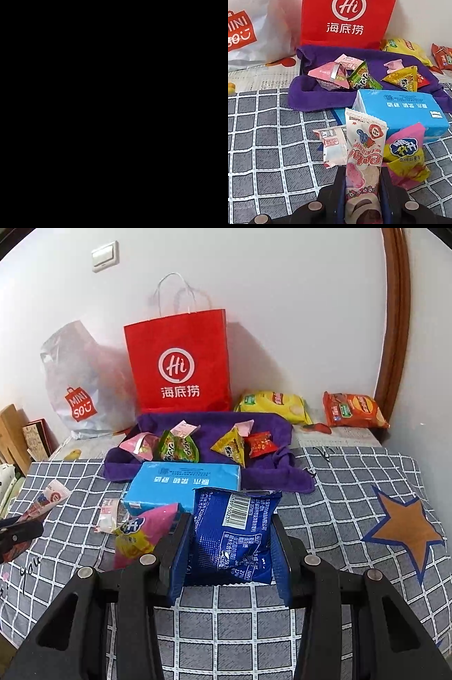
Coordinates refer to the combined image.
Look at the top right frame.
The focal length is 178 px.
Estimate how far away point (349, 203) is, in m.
0.099
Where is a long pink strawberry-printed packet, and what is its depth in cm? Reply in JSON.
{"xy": [364, 171], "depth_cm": 10.7}
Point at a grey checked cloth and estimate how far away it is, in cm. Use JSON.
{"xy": [235, 157], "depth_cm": 21.9}
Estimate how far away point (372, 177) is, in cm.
10.7
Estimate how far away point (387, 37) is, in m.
0.534
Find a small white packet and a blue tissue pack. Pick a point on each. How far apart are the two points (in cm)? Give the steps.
Small white packet: at (332, 146), depth ~ 25.2 cm
Blue tissue pack: at (403, 111), depth ~ 27.7 cm
Offset across the image ~ 11.9 cm
Depth offset = 27.7 - 25.2 = 2.5 cm
Straight-line distance = sqrt(offset across the image**2 + depth offset**2) = sqrt(11.9**2 + 2.5**2) = 12.2 cm
